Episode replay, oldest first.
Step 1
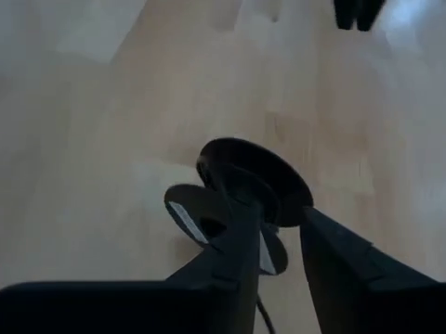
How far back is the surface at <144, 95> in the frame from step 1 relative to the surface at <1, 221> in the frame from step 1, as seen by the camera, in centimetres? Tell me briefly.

The surface at <144, 95> in the frame from step 1 is farther by 6.3 centimetres.

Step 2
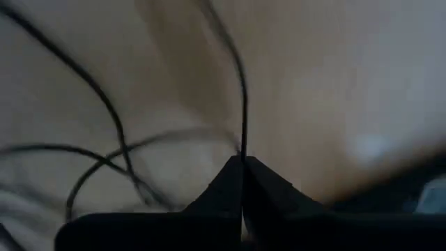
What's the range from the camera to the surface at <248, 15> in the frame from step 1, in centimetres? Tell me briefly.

About 31.3 centimetres from the camera.

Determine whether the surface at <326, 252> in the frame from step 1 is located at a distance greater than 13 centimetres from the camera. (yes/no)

No.

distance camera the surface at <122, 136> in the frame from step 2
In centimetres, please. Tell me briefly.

It's 11.1 centimetres away.

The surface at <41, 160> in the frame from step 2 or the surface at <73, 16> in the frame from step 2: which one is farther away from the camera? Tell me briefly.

The surface at <41, 160> in the frame from step 2 is deeper.

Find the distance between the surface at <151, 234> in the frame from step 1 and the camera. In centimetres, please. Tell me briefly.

About 17.9 centimetres.

